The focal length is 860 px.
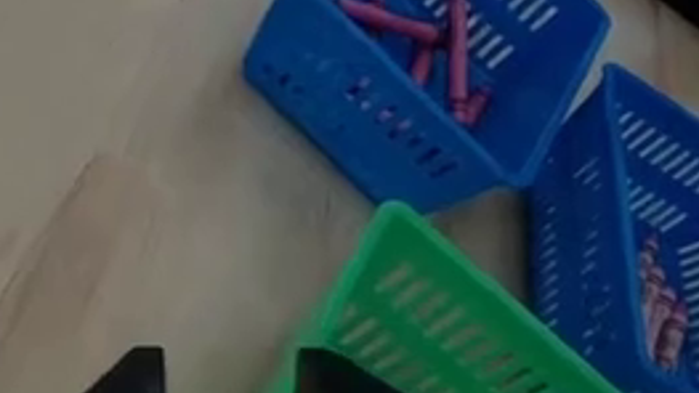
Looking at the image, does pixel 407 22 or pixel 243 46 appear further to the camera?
pixel 407 22

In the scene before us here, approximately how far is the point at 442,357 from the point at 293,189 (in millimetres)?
83

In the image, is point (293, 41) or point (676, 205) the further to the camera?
point (676, 205)

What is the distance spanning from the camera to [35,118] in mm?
269

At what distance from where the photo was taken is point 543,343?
0.27 metres

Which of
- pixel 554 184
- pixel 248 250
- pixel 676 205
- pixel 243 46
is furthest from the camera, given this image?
pixel 676 205

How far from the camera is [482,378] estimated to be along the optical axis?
0.29 m

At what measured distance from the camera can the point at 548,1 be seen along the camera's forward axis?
41.7 cm

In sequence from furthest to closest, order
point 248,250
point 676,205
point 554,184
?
point 676,205 > point 554,184 > point 248,250

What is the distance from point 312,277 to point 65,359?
0.10 meters

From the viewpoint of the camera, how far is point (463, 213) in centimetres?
37.7

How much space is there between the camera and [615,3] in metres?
0.58

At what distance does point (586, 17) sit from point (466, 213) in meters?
0.10

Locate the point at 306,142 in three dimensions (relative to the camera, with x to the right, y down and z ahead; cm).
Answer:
(-1.8, -2.1, 34.2)

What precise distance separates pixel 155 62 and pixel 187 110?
22 mm

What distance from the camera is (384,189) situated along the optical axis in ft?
1.11

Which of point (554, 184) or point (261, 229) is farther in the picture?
point (554, 184)

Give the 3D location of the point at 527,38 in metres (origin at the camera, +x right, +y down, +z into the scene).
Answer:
(0.078, -0.072, 0.423)

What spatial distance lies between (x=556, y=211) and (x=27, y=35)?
22.3 cm

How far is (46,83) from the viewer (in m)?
0.28

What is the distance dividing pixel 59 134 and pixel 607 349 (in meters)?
0.20

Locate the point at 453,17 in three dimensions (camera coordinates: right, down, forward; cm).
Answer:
(4.4, -8.0, 41.1)

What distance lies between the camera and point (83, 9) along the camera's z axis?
0.31 m
